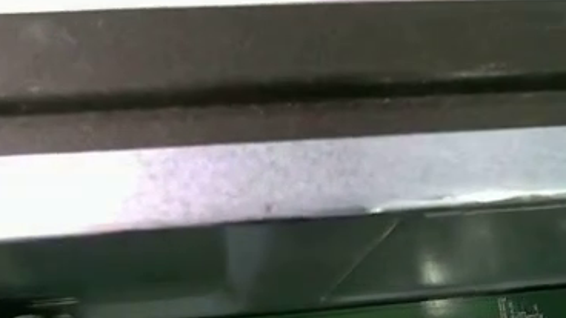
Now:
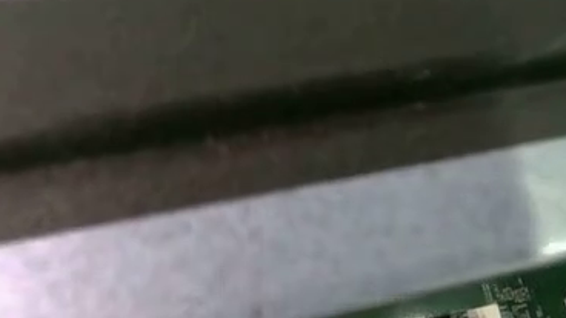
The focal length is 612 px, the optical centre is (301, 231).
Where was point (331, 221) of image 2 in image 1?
[320, 162]
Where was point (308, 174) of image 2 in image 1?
[310, 132]
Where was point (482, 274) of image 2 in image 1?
[412, 207]
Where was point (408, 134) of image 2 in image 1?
[377, 117]
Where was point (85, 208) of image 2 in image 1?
[177, 135]
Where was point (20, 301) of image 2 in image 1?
[135, 182]
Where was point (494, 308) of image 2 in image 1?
out of view
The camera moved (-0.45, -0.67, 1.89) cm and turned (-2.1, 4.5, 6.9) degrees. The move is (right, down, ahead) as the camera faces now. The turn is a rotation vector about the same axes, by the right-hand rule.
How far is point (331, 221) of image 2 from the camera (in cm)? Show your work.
Same point in image 1: (320, 162)
Lens distortion: small
Corrected for the turn = (320, 162) rotated by (2.1, -4.5, -6.9) degrees = (262, 140)
Parallax in y = 140 − 221 = -81 px
Pixels from centre = 140 − 231 = -91 px
Depth = (focal length × move down − pixels from centre × move ahead) / parallax = (612 × (-0.67) − (-91) × 1.89) / (-81) = (-410.04 − (-171.99)) / (-81) = -238.05 / (-81) = 2.9 cm
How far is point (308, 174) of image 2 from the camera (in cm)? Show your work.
Same point in image 1: (310, 132)
Lens distortion: small
Corrected for the turn = (310, 132) rotated by (2.1, -4.5, -6.9) degrees = (248, 111)
Parallax in y = 111 − 174 = -63 px
Pixels from centre = 111 − 231 = -120 px
Depth = (focal length × move down − pixels from centre × move ahead) / parallax = (612 × (-0.67) − (-120) × 1.89) / (-63) = (-410.04 − (-226.8)) / (-63) = -183.24 / (-63) = 2.9 cm
